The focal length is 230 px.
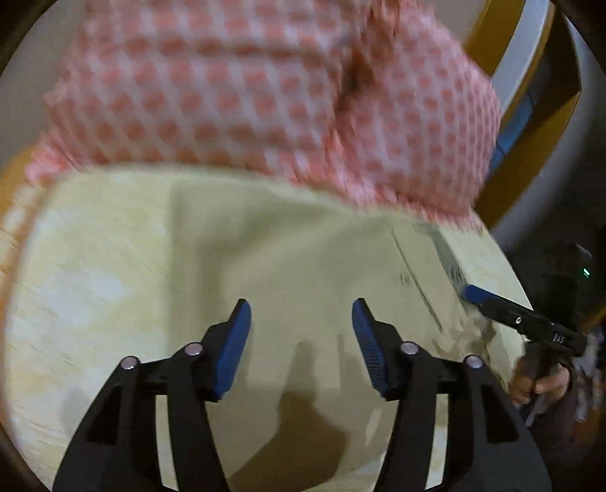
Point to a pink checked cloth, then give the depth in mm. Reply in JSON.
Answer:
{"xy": [227, 94], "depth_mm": 209}

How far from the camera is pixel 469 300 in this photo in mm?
235

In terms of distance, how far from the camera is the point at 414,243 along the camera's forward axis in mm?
297

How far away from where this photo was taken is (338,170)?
333mm

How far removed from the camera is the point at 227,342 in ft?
0.278

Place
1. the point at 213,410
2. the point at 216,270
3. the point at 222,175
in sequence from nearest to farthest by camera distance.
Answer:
the point at 213,410, the point at 216,270, the point at 222,175

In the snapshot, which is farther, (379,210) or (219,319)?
(379,210)

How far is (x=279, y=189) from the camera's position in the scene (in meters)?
0.284

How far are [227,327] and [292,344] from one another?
8.1 centimetres

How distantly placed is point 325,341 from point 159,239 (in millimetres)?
166

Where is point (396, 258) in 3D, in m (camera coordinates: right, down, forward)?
(0.115, 0.012, 0.266)

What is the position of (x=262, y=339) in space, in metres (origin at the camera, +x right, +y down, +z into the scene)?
(-0.029, 0.065, 0.157)

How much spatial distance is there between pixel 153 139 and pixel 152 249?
138 millimetres

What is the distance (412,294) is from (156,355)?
254 mm

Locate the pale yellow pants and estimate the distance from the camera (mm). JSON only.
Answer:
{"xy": [235, 242], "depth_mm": 202}

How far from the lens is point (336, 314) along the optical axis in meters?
0.193

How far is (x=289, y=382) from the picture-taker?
141 millimetres

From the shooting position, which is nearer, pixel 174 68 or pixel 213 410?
pixel 213 410

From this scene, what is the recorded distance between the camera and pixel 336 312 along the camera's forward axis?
19.4 cm
